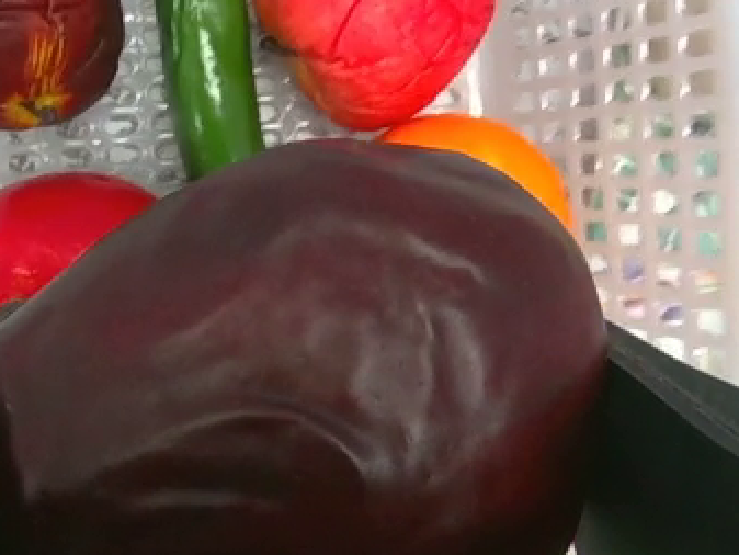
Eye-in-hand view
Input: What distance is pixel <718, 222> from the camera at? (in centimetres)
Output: about 22.9 cm
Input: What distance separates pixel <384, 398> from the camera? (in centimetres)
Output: about 9.3 cm
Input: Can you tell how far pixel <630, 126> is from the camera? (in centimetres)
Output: about 25.8 cm
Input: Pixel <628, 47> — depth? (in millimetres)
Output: about 250 mm
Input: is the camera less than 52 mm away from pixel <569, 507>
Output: no
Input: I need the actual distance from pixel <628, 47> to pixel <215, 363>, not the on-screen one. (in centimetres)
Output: about 19.8 cm
